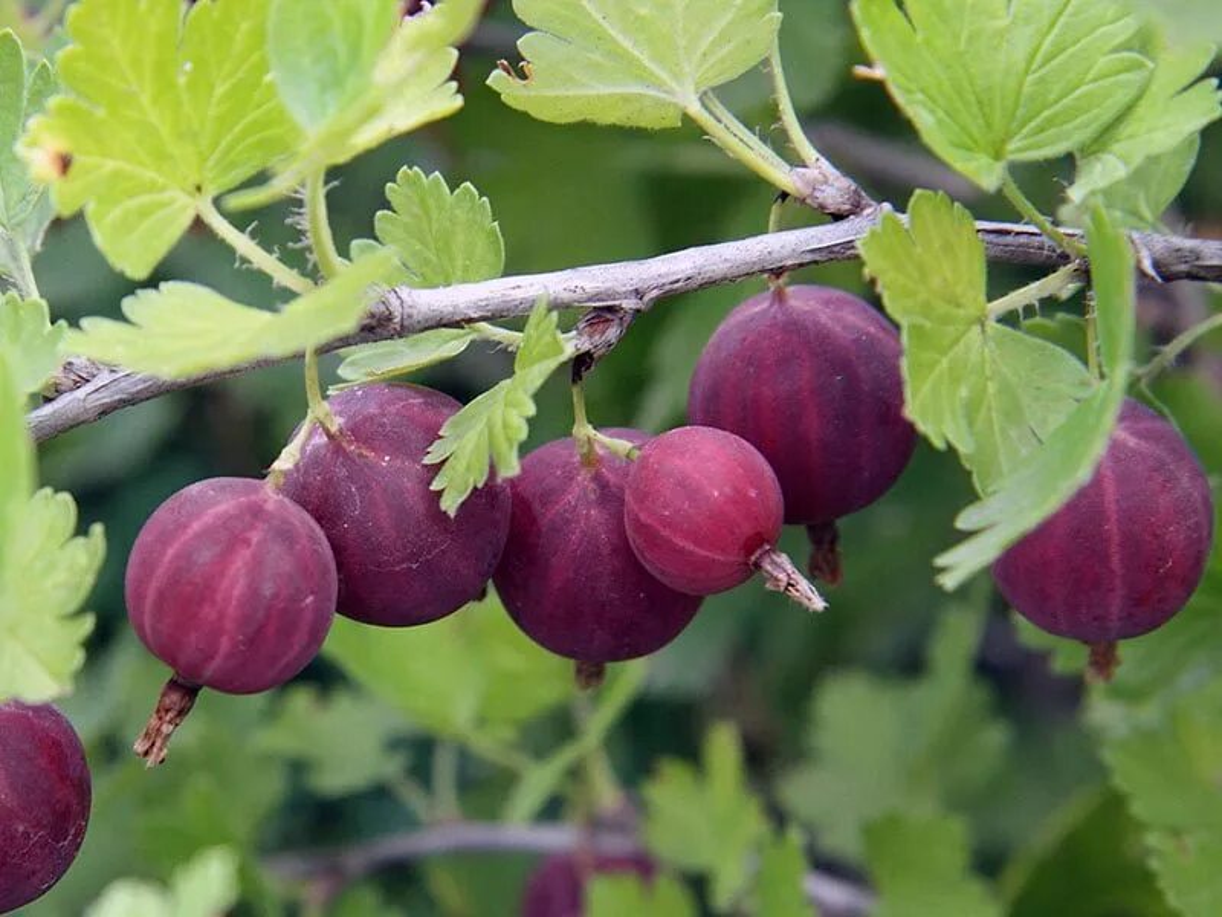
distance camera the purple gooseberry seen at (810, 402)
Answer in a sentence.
From the look of it, the purple gooseberry seen at (810, 402) is 180 mm from the camera.

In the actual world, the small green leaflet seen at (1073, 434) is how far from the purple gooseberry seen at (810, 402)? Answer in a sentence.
Measured point to point, the small green leaflet seen at (1073, 434) and the purple gooseberry seen at (810, 402) are 27 mm apart.

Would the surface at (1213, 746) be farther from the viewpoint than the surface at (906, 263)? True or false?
True

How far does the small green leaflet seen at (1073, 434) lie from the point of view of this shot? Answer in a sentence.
Looking through the camera, the small green leaflet seen at (1073, 434) is about 159 mm away.

